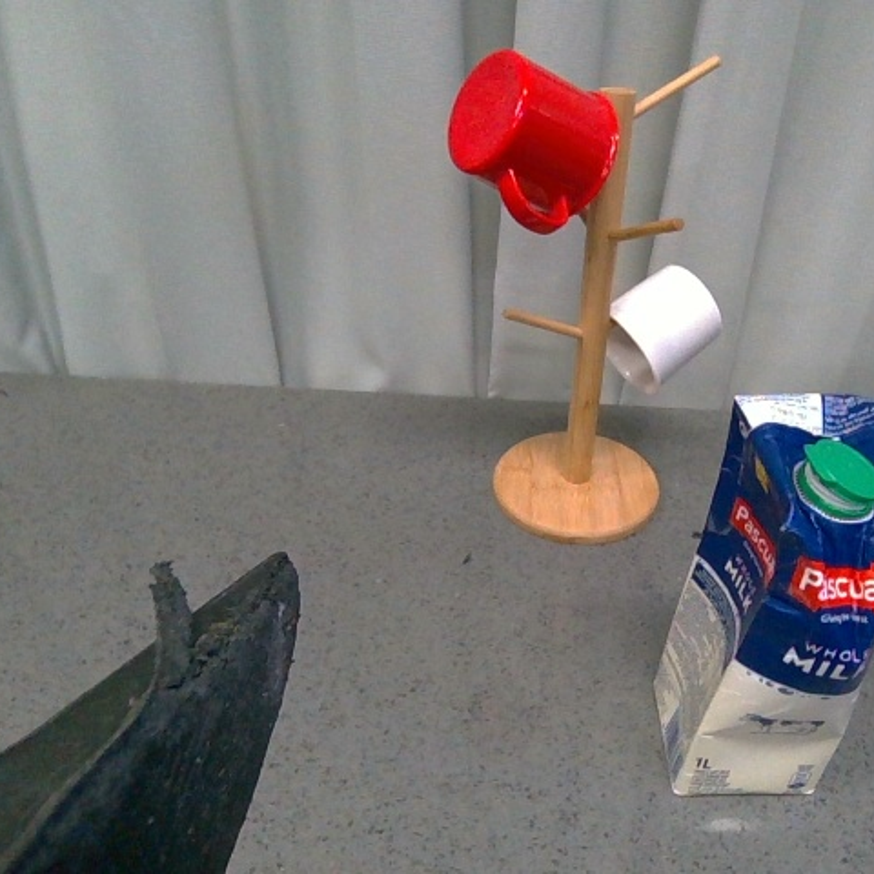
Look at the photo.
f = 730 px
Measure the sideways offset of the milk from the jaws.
right by 92 mm

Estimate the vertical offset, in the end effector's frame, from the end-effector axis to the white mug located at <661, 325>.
down by 107 mm

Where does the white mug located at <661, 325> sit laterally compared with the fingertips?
right by 81 mm

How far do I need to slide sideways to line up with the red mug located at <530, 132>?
left by 8 mm

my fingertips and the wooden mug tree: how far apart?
403 mm

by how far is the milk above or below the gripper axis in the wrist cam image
down by 133 mm

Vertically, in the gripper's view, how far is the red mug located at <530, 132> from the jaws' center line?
up by 22 mm

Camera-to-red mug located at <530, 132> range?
370 mm

